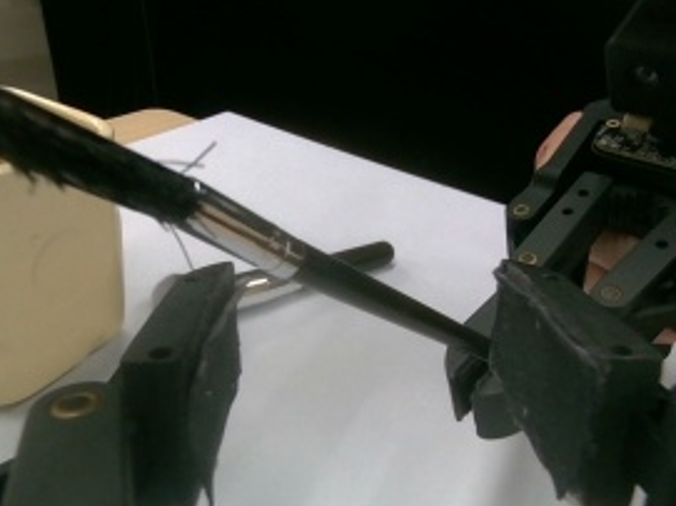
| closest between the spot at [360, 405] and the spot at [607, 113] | the spot at [607, 113] |
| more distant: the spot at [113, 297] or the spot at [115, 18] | the spot at [115, 18] |
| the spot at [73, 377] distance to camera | 24cm |
